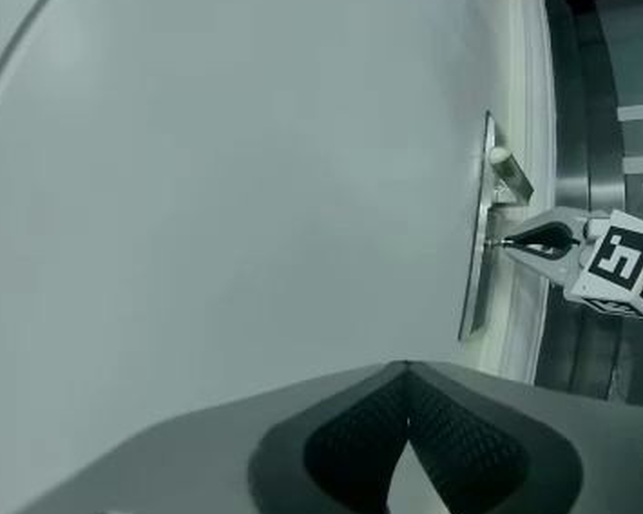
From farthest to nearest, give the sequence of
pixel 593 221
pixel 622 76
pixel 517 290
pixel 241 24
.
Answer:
1. pixel 622 76
2. pixel 517 290
3. pixel 593 221
4. pixel 241 24

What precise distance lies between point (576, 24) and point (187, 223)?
4.249ft

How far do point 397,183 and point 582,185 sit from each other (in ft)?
1.955

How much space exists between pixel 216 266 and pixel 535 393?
0.524 ft

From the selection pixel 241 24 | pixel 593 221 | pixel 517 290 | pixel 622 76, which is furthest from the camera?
pixel 622 76

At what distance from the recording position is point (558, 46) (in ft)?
1.578

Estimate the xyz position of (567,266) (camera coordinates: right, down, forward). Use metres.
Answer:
(0.252, 0.017, 0.209)

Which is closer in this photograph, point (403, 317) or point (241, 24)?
point (241, 24)

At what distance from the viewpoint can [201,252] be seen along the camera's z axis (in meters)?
0.153

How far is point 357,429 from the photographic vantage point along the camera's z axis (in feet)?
0.267

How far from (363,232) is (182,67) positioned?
161mm

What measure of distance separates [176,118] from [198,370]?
0.136 metres

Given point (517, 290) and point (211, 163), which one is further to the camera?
point (517, 290)

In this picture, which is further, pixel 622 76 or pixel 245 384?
pixel 622 76

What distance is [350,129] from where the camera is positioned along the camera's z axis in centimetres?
19.4

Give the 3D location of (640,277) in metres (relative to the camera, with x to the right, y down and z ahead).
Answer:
(0.239, 0.024, 0.119)

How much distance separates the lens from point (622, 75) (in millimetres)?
392

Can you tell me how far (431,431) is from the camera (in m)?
0.086

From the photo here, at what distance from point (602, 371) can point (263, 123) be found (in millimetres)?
855

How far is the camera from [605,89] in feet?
1.436

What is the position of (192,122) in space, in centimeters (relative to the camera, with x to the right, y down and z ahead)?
(-7.3, -7.0, 14.0)

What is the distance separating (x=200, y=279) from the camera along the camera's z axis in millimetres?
154

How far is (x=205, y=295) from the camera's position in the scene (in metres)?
0.156
